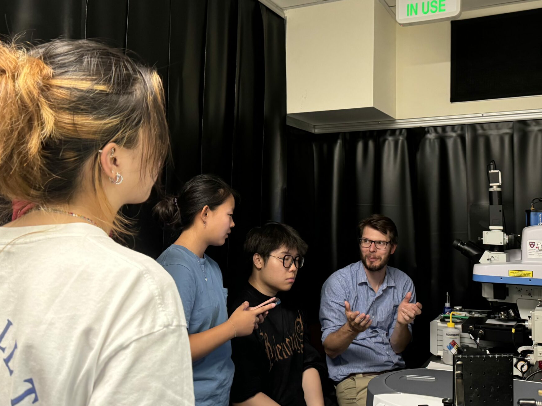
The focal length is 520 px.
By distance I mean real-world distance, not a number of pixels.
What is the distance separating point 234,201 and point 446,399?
44.9 inches

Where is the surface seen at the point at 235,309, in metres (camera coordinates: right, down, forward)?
(-0.13, 0.40, 2.06)

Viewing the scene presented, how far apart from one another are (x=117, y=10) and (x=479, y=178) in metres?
2.23

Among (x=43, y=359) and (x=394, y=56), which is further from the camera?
(x=394, y=56)

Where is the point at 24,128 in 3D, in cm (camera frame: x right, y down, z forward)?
(-32, -10, 72)

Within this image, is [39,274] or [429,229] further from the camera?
[429,229]

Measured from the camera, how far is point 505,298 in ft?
7.80

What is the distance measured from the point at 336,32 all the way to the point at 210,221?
5.24 feet

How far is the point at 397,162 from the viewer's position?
11.2 ft

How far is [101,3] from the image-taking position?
6.60 ft

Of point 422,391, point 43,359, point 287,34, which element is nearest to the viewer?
point 43,359

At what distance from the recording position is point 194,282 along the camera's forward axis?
1.95m

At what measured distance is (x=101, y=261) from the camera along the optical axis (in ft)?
2.19

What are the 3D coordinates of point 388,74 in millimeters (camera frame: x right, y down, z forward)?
(747, -818, 3240)

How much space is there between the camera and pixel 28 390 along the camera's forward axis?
2.24 feet

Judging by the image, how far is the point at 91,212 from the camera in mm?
773

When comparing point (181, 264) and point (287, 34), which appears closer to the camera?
point (181, 264)

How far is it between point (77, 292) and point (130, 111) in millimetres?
265

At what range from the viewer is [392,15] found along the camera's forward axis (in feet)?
10.7

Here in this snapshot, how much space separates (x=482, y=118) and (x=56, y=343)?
9.78 ft

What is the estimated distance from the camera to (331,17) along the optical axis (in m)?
3.09

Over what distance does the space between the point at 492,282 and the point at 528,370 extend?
1.25 ft

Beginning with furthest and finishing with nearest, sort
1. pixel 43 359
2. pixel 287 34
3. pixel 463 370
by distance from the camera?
pixel 287 34 → pixel 463 370 → pixel 43 359
